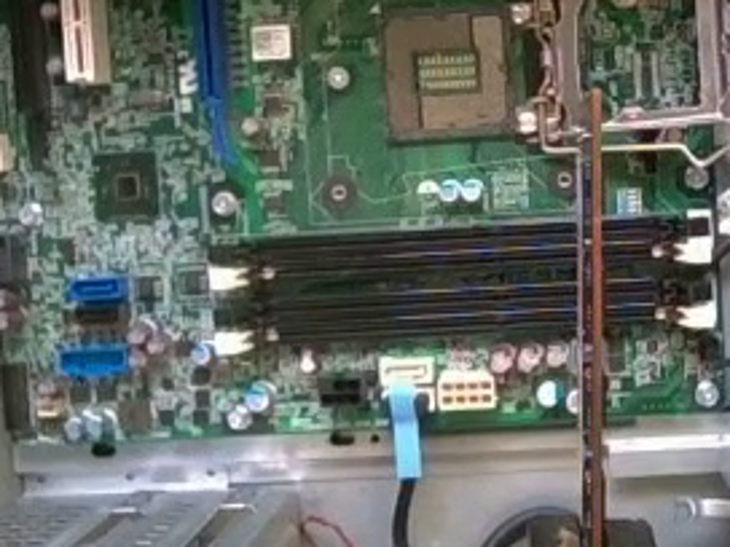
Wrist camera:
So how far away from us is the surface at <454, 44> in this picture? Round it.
Somewhere near 0.34 metres.
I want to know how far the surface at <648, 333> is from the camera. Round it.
Approximately 0.34 metres.
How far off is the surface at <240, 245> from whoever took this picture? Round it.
I'd estimate 0.35 metres.
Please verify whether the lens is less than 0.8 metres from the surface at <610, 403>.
yes
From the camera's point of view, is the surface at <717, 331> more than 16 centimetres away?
yes
